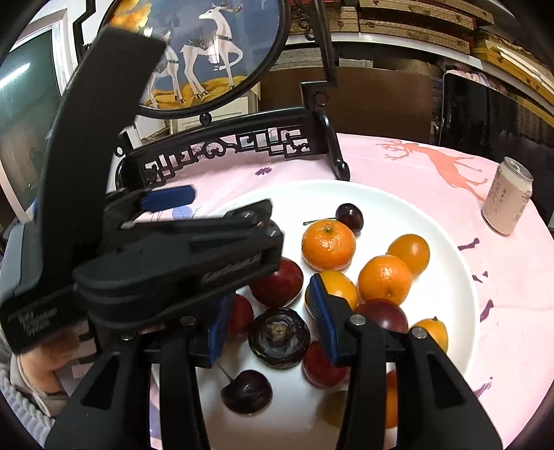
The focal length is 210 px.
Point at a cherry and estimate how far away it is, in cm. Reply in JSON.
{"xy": [247, 391], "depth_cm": 9.2}
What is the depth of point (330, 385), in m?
0.10
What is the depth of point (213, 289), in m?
0.07
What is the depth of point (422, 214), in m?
0.17
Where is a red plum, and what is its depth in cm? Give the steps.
Position in the image: (277, 287)
Endpoints: (259, 302), (300, 268)
Size in pixels = sqrt((300 - 259)**2 + (302 - 268)**2) = 53 px
True size ~ 3.7 cm
Distance = focal length * true size / size in pixels = 210 * 3.7 / 53 = 14.7 cm
